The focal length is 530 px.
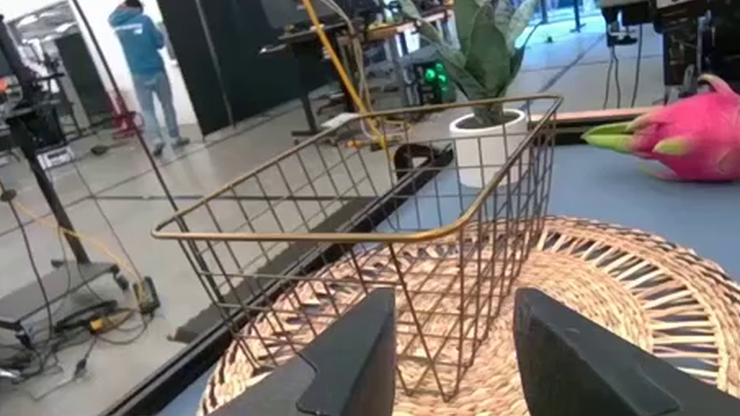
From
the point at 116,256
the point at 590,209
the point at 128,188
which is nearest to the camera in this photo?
the point at 590,209

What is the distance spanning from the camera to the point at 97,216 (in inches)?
156.01

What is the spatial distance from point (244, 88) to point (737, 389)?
17.256 ft

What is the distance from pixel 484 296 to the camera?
0.409 meters

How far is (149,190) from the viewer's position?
4.344 metres

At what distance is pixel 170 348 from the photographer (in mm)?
2127

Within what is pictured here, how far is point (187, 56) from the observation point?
4915 millimetres

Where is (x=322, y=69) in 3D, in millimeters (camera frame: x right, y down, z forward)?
(-447, -1338, 5214)

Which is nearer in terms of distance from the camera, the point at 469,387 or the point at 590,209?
the point at 469,387

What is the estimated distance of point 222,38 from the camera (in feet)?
16.449

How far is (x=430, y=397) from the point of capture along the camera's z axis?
32.8 centimetres

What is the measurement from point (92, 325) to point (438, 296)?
95.51 inches

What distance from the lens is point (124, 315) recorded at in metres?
2.498

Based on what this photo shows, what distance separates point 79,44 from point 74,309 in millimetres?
3150

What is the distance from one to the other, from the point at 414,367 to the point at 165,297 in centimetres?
245.7

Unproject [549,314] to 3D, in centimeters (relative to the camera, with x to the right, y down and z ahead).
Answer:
(3.1, 1.8, 8.9)

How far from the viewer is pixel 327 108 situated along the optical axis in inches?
206.10

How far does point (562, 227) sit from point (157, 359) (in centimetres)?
195.8

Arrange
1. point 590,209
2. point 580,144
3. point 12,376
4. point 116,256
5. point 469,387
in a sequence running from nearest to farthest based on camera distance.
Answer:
point 469,387 → point 590,209 → point 580,144 → point 12,376 → point 116,256

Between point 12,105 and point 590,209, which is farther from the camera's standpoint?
point 12,105

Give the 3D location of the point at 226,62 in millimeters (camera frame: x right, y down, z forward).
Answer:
(-1322, -1344, 5056)

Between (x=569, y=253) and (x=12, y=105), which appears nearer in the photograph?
(x=569, y=253)

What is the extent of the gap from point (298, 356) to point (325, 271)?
459mm
